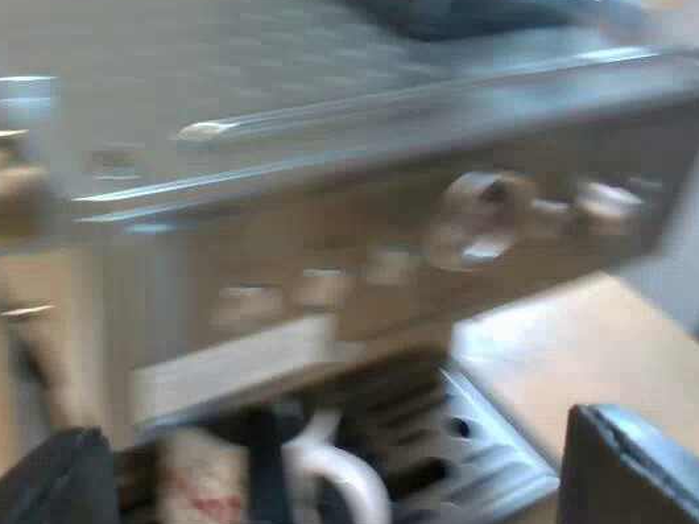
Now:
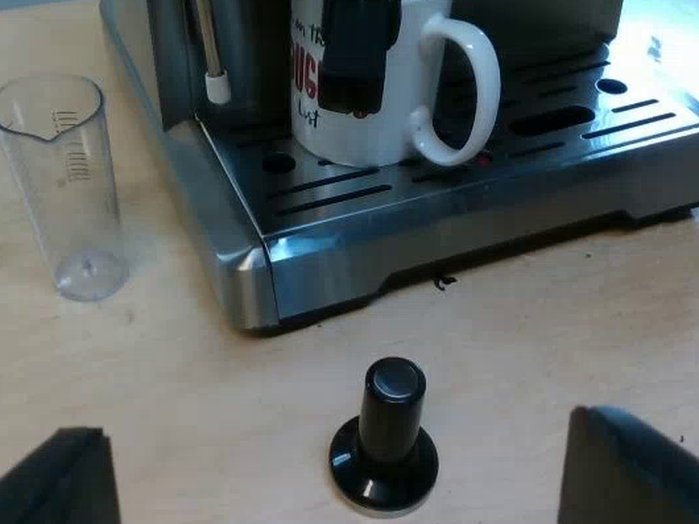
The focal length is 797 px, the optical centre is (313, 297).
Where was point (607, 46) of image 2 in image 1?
[445, 374]
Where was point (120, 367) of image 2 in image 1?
out of view
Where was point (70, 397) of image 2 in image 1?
out of view
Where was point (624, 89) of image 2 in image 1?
[470, 430]
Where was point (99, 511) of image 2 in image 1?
on the gripper
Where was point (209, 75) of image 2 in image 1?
hidden
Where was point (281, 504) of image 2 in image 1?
out of view
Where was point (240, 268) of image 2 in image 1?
out of view
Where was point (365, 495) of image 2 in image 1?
out of view
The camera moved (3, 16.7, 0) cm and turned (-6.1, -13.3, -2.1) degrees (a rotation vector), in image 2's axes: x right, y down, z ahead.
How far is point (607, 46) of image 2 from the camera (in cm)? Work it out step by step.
Match in image 1: (445, 374)
Lens distortion: small
With the camera's turn undone = (445, 374) rotated by (6.1, 13.3, 2.1) degrees = (644, 300)
Shift in y = 300 - 46 = 254 px
Pixels from centre = 300 - 297 = 3 px
Depth = (focal length · move down - pixels from centre · move ahead) / shift = (797 · 16.7 - 3 · 0) / 254 = (13309.9 - 0) / 254 = 13309.9 / 254 = 52.4 cm
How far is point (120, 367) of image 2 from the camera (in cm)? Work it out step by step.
Match in image 1: out of view, so can't triangulate
Depth by eye ≈ 40.3 cm
